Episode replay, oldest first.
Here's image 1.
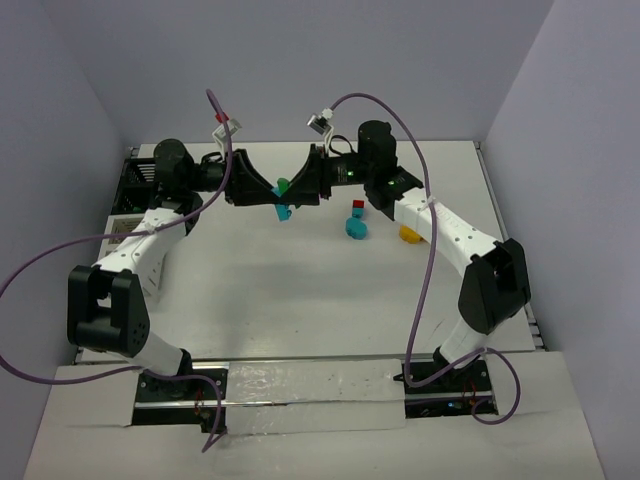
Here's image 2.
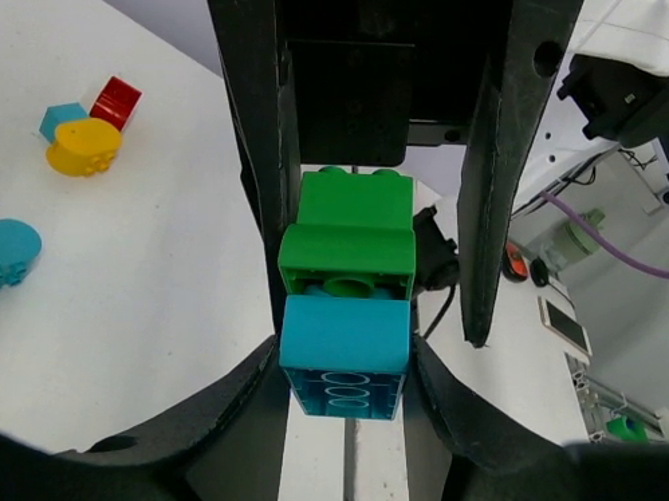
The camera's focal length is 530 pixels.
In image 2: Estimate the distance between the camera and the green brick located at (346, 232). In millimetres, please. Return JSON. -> {"value_mm": 133}
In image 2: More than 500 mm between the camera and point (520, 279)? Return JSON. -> {"value": true}
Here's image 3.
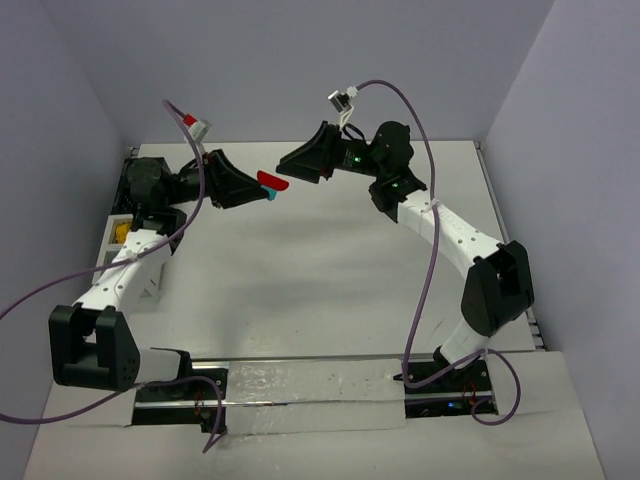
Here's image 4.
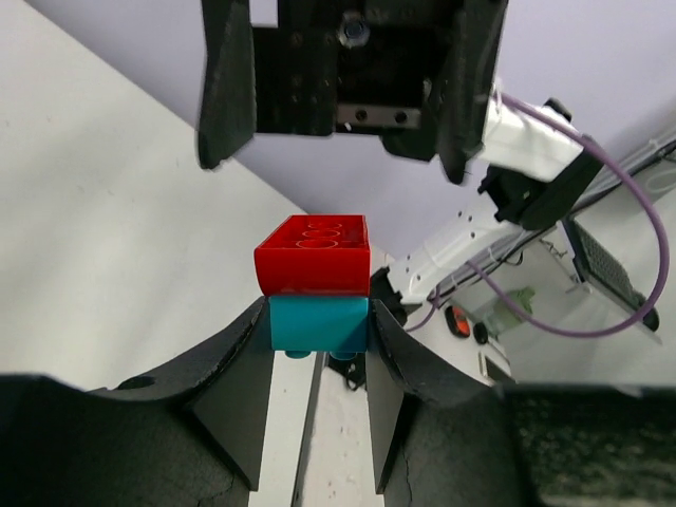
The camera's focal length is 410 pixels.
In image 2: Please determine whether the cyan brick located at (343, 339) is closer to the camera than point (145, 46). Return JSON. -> {"value": true}
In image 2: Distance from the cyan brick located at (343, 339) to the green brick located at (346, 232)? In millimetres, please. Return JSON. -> {"value_mm": 27}
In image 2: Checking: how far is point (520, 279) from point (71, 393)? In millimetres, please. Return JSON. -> {"value_mm": 808}
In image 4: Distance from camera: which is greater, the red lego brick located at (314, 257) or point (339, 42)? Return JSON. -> {"value": "point (339, 42)"}
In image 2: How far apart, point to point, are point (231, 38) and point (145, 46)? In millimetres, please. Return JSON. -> {"value_mm": 626}
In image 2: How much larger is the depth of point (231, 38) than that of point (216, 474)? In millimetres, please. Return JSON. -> {"value_mm": 61}
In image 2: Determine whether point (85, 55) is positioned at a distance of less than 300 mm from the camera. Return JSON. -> {"value": false}
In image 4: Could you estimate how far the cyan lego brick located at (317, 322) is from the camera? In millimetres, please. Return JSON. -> {"value_mm": 127}
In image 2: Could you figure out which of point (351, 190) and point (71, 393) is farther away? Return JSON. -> {"value": "point (71, 393)"}
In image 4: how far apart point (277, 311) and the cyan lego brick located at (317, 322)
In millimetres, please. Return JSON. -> {"value_mm": 13}
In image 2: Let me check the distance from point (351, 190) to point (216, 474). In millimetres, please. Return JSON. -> {"value_mm": 88}
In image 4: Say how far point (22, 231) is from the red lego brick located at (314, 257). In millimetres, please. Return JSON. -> {"value_mm": 473}
